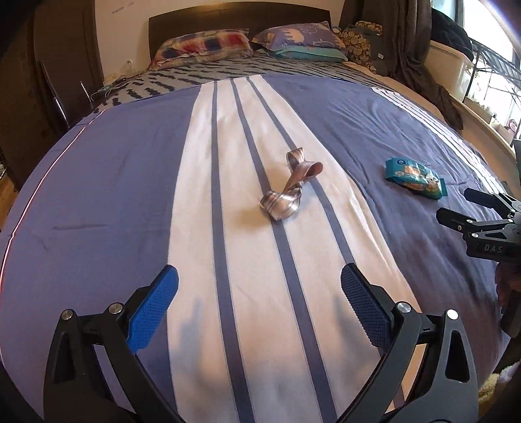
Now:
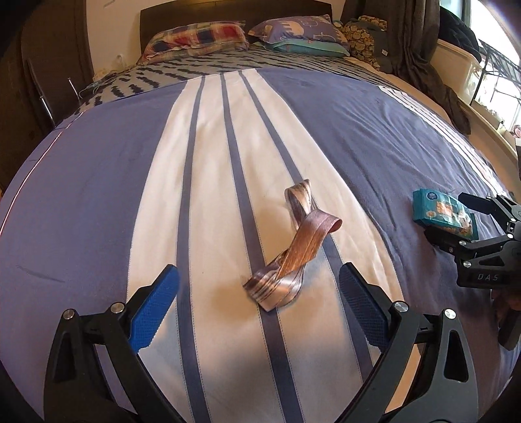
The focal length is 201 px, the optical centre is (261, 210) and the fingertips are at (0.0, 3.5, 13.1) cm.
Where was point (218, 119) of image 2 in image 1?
[233, 114]
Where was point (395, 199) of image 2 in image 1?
[370, 166]
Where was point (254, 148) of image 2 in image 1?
[263, 134]
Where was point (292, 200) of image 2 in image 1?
[291, 160]
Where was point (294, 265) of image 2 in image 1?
[291, 189]
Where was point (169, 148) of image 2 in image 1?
[197, 134]
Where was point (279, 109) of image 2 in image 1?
[282, 108]
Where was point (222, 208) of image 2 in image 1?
[243, 168]
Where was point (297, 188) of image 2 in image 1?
[294, 151]
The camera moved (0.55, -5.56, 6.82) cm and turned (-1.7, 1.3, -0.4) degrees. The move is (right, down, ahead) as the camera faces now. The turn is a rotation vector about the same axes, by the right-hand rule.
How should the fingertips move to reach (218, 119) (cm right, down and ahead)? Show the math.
In image 1: (233, 114)
Lens distortion: too large to triangulate
Depth ≈ 27.2 cm
Right of the camera ≈ -6.4 cm
Down from the camera ≈ -13.4 cm
From the fingertips = (right, down, depth) − fingertips = (-6.4, -13.4, 27.2) − (0.0, 3.5, 13.1) = (-6.4, -16.9, 14.1) cm
If I closed now, would that point be between the fingertips? no
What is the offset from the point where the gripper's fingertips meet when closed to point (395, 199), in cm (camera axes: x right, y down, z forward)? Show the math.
In image 1: (370, 166)
Lens distortion: too large to triangulate
Depth ≈ 17.3 cm
Right of the camera ≈ 13.7 cm
Down from the camera ≈ -1.0 cm
From the fingertips = (right, down, depth) − fingertips = (13.7, -1.0, 17.3) − (0.0, 3.5, 13.1) = (13.7, -4.5, 4.2) cm
If I closed now, would that point be between the fingertips? no
